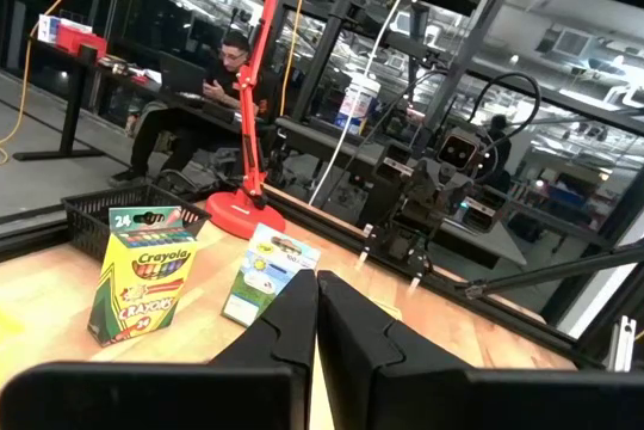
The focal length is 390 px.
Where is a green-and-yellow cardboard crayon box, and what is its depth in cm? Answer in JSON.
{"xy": [152, 246], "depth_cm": 30.8}
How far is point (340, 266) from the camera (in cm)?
67.2
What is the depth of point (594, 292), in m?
2.966
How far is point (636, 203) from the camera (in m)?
2.921
